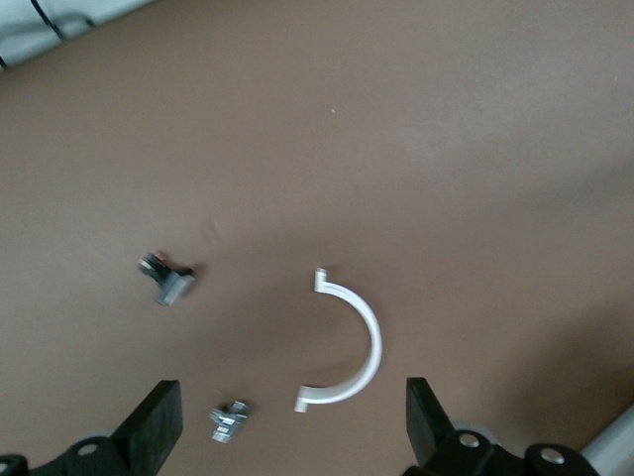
**Question:** So how far away from us is the surface at (x=583, y=90) in this picture?
**Answer:** Approximately 43.8 cm.

**Question:** Estimate the camera's range to the surface at (x=245, y=152).
**Answer:** Approximately 47.6 cm.

**Question:** Could you estimate how far the surface at (x=557, y=338) is from the camera?
**Answer:** Approximately 48.6 cm.

**Question:** The surface at (x=86, y=101) to the surface at (x=402, y=22), how far?
**Answer:** Approximately 40.0 cm.

**Question:** How far from the camera would you say the surface at (x=367, y=50) is?
**Answer:** Approximately 44.8 cm.

**Question:** how far is the surface at (x=282, y=103) from the surface at (x=367, y=50) in real life
**Answer:** Approximately 11.7 cm.

**Question:** How far are the surface at (x=557, y=338) and the surface at (x=245, y=152) from each other?
**Answer:** Approximately 46.0 cm.

**Question:** What's the z-distance of the surface at (x=86, y=101) from the camera?
**Answer:** Approximately 48.1 cm.

